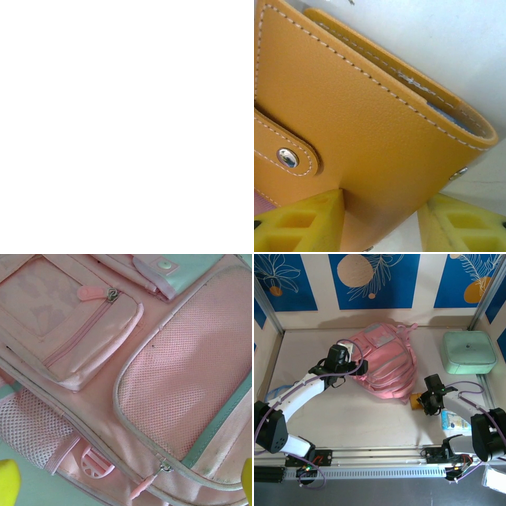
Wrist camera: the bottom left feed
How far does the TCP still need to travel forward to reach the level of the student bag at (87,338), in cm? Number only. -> 12.7
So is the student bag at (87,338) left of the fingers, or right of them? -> left
